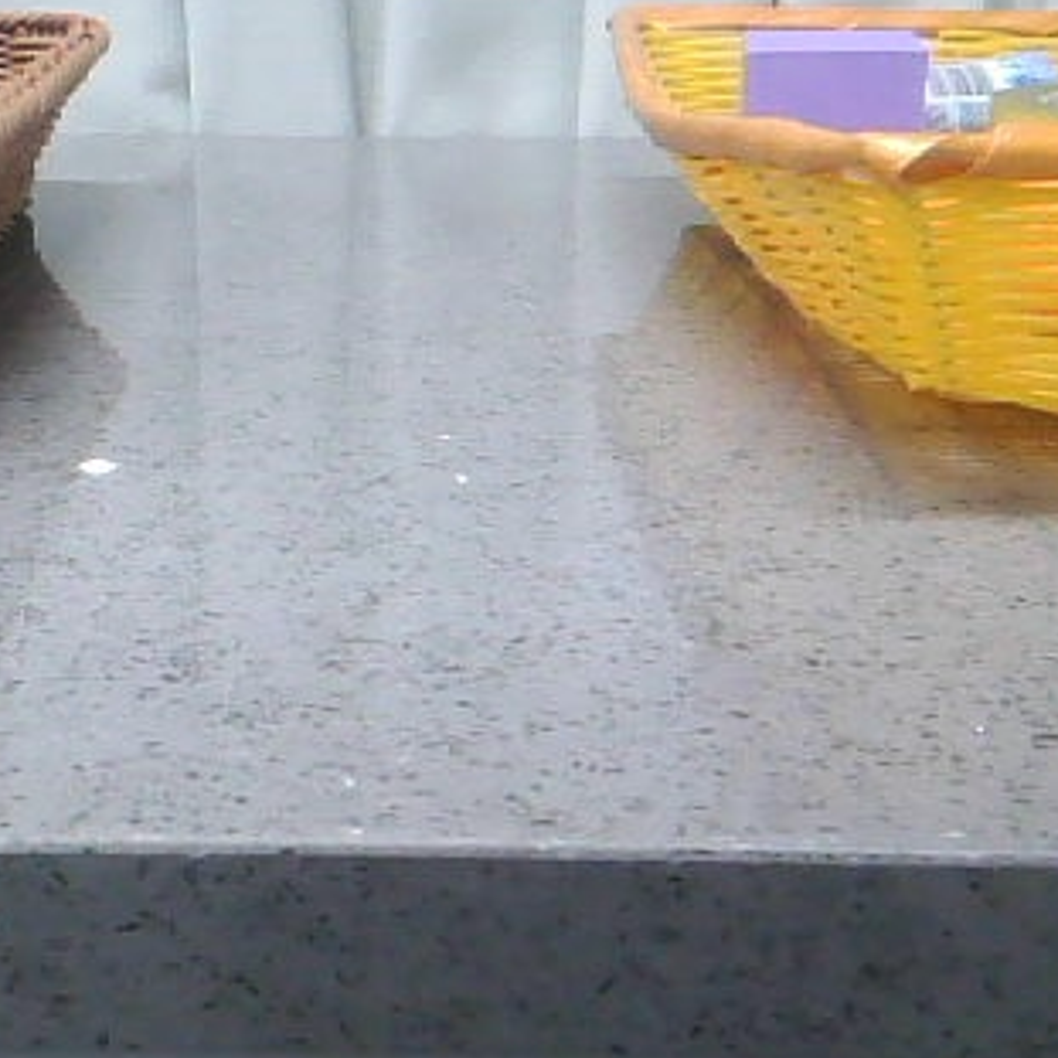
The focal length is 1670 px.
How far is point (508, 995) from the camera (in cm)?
25.9
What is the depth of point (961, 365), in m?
0.362
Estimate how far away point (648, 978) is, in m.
0.257
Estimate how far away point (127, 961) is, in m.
0.258
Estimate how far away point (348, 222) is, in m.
0.860
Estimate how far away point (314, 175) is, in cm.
84.0
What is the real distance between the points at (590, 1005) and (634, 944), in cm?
1.3
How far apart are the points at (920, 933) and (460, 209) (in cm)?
65.3
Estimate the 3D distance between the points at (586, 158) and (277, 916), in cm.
65.7
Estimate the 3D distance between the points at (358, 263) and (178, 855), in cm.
67.7
